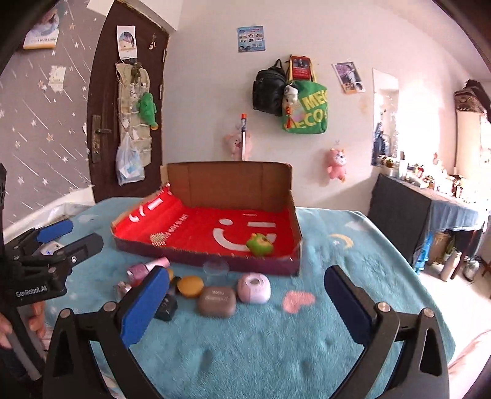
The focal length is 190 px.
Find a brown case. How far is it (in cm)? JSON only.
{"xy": [216, 301], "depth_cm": 21.6}
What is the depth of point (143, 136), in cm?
106.9
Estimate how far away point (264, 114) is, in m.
1.23
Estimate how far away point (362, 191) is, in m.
1.35
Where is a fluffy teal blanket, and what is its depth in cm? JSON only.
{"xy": [353, 245], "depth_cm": 35.8}
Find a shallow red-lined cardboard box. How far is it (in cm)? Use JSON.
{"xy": [215, 258], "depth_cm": 27.5}
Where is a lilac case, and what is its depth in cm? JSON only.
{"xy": [254, 288], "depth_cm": 23.3}
